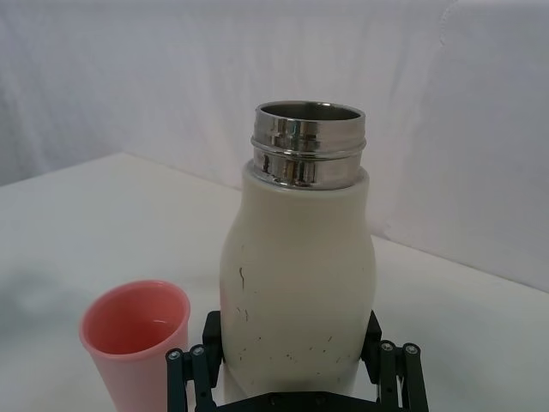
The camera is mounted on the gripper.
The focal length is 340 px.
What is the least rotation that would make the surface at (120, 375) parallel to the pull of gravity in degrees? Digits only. 7
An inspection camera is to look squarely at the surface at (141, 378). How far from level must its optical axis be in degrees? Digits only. 7
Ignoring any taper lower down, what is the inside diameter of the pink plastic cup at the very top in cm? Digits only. 6.2
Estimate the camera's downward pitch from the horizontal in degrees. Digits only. 27
